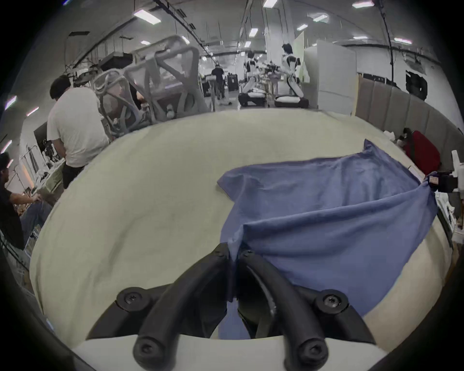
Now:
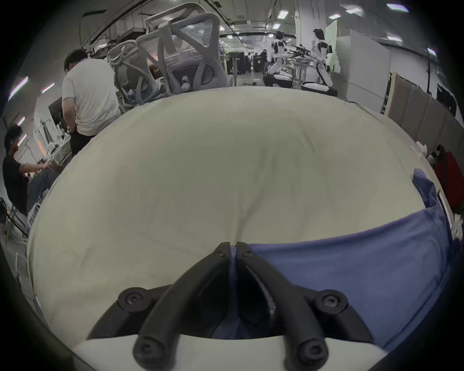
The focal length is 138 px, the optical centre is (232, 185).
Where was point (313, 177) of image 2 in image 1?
[285, 179]
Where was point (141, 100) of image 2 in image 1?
[126, 128]
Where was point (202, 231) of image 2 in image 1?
[215, 223]
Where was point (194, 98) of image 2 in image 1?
[179, 125]
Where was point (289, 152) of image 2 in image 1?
[266, 165]
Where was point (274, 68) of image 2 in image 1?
[248, 87]
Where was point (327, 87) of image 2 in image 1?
[298, 98]
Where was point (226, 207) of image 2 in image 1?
[228, 206]
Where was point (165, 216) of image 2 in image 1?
[186, 219]
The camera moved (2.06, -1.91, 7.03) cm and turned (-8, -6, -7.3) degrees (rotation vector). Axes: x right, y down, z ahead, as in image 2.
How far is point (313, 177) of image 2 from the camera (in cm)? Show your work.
In image 1: (285, 179)
Lens distortion: too large to triangulate
Depth ≈ 15.9 cm
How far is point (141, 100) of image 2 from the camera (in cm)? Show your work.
In image 1: (126, 128)
Lens distortion: too large to triangulate
Depth ≈ 97.8 cm
